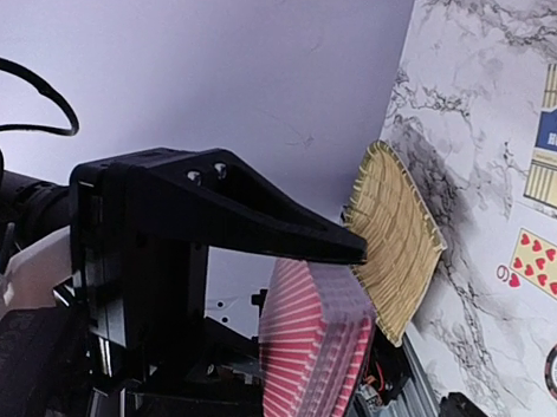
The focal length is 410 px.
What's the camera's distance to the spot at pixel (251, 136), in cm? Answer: I'd estimate 57.0 centimeters.
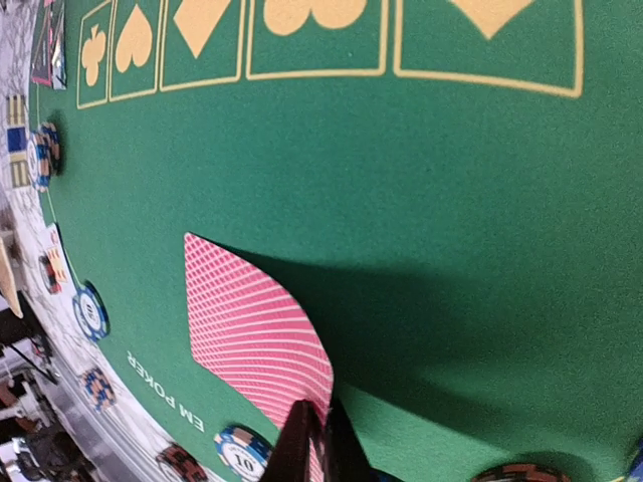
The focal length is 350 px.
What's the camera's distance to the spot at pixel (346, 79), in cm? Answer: I'd estimate 7.9 centimeters.
